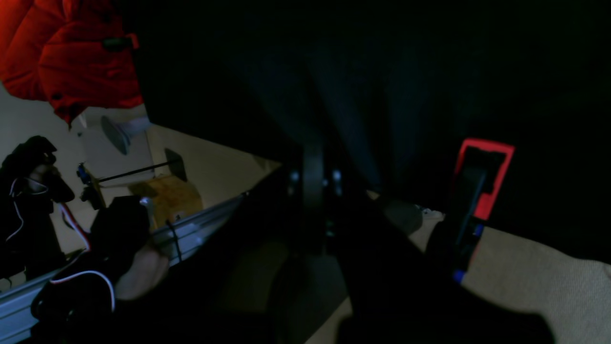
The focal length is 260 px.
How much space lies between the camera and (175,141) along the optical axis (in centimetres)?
203.8

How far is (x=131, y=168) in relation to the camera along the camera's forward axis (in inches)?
82.29

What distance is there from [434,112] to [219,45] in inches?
11.68

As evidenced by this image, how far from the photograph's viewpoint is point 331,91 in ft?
0.788

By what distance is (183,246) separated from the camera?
0.385 m

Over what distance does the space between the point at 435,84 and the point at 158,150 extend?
8.523ft

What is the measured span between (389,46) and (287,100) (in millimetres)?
126

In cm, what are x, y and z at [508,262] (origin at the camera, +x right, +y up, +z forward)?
(53.1, -23.4, 69.0)

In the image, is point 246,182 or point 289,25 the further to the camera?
point 246,182

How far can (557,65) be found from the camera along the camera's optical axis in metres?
0.132

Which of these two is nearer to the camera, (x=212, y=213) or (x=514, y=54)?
(x=514, y=54)

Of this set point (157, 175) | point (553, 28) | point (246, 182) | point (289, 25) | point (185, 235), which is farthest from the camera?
point (157, 175)

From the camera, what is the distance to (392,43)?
0.188m

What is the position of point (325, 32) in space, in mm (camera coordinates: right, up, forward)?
(13, 124, 227)

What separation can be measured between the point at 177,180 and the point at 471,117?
87.90 inches

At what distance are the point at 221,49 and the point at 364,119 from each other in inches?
9.37

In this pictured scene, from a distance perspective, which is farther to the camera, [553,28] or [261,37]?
[261,37]

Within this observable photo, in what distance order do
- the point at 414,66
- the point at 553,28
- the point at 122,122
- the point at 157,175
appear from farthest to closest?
the point at 157,175
the point at 122,122
the point at 414,66
the point at 553,28

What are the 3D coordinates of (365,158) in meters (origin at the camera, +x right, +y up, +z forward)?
(0.049, 0.014, 0.233)

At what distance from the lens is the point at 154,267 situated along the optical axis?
32.1 centimetres

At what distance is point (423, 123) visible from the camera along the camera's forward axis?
18.9 centimetres

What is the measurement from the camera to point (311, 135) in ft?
0.893

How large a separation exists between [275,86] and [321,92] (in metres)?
0.071
